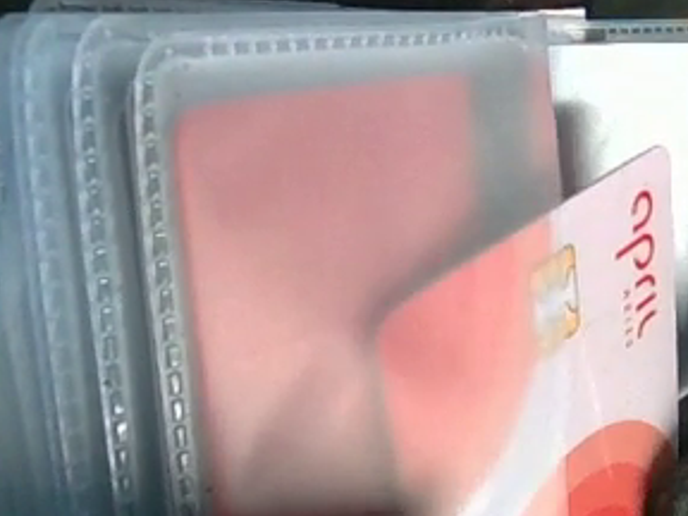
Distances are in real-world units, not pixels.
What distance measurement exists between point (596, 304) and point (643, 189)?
1.7 centimetres

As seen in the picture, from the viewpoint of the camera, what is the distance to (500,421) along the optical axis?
10.1 centimetres

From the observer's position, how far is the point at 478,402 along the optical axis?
0.320 ft

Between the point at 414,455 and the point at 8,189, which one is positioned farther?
the point at 414,455

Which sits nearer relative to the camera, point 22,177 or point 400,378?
point 22,177

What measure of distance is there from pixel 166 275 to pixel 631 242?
69 millimetres

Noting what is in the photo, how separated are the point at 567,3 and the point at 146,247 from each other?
3.05 inches

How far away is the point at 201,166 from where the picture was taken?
6.9 cm

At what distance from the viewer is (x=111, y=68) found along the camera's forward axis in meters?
0.064

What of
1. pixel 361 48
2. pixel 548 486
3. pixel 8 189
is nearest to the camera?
pixel 8 189

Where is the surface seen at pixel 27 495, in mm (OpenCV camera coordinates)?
(-21, 16, 65)

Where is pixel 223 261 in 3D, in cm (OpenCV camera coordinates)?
(-0.9, 0.0, 7.2)

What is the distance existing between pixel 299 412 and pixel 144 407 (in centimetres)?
1.5

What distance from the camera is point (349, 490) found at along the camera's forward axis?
0.278 feet

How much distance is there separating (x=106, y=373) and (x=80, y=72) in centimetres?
2.0

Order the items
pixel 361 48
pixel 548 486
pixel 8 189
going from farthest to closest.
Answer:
pixel 548 486, pixel 361 48, pixel 8 189

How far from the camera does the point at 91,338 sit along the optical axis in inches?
2.58

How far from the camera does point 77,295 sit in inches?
2.54

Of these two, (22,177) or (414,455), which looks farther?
(414,455)

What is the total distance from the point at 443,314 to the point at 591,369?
3.1 centimetres

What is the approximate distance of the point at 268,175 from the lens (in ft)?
0.244

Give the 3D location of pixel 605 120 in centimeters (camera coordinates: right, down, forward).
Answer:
(3.4, -1.8, 11.9)

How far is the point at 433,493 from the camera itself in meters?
0.094
